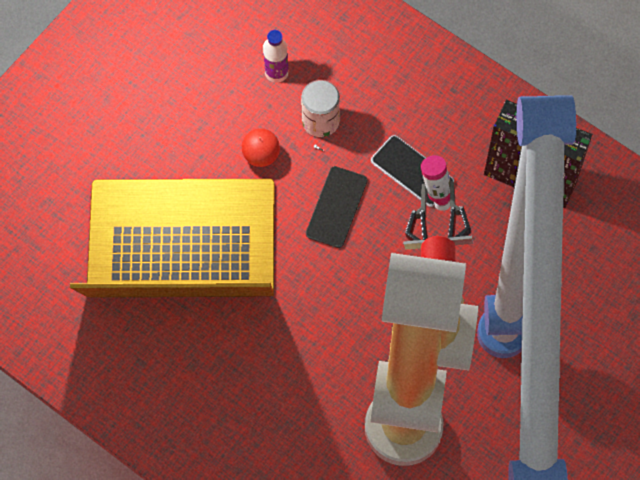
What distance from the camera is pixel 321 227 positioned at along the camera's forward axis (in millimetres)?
3374

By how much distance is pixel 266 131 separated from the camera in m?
3.392

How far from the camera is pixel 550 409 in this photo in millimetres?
2594

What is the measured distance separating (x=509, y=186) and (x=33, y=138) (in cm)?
94.4

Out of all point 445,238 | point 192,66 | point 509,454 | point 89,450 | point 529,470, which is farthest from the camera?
point 89,450

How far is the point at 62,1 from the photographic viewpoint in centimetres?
442.3

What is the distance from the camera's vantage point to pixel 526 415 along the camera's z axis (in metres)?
2.601

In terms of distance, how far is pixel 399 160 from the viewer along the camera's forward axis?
3428 mm

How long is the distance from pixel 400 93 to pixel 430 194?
1.460 ft

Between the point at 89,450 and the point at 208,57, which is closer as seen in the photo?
the point at 208,57

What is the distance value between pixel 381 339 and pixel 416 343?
1.608 ft

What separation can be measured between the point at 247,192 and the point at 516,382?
0.637 metres

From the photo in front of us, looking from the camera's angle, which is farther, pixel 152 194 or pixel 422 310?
pixel 152 194

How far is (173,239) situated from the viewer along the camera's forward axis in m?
3.360

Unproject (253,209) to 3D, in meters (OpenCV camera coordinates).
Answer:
(-0.129, -0.059, 3.385)

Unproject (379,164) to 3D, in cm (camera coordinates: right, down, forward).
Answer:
(11.7, -14.8, 342.4)

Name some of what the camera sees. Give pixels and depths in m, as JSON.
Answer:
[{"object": "phone", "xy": [402, 165], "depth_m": 3.423}, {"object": "bottle", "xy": [437, 181], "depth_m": 3.062}]

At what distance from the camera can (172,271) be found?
333.6cm
